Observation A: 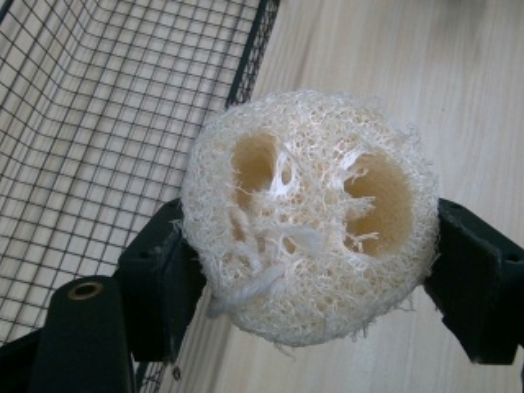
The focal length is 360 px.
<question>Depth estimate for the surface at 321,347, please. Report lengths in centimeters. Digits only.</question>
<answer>24.3</answer>
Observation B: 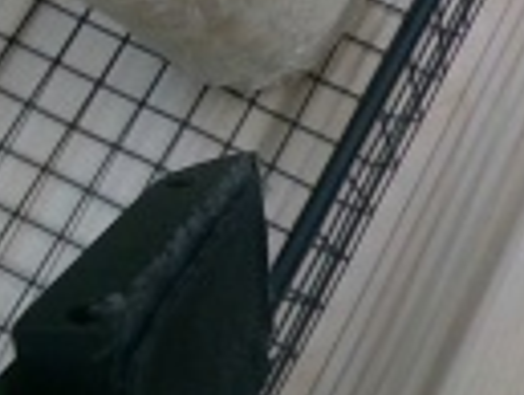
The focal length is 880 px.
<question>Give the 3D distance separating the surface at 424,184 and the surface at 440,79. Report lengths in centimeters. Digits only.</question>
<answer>2.9</answer>
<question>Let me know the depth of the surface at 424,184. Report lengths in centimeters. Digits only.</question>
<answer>22.5</answer>
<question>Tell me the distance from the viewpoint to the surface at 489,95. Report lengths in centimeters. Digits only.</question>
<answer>22.5</answer>
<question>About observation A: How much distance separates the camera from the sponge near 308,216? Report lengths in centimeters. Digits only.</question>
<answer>7.9</answer>
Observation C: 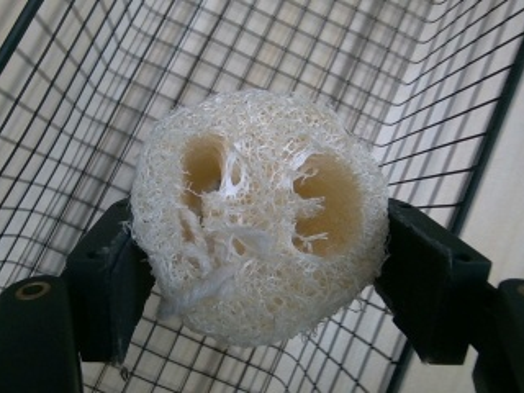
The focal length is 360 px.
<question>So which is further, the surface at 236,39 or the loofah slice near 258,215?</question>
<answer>surface at 236,39</answer>
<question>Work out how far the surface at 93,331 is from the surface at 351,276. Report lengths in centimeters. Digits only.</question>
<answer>5.6</answer>
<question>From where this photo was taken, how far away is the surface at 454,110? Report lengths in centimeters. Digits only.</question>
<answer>21.1</answer>
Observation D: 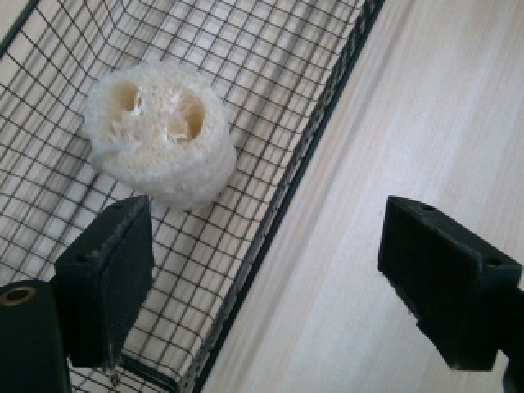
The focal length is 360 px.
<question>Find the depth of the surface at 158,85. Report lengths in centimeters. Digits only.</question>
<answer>15.6</answer>
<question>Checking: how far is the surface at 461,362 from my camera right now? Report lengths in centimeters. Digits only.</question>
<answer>7.3</answer>
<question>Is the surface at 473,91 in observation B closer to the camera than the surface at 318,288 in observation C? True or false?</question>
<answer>false</answer>
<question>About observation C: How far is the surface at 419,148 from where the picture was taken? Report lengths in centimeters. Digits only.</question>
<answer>20.5</answer>
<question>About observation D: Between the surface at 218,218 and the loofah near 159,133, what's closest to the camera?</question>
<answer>loofah near 159,133</answer>
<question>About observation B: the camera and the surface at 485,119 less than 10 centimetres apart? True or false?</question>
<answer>false</answer>
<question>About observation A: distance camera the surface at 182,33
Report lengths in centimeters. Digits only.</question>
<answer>30.1</answer>
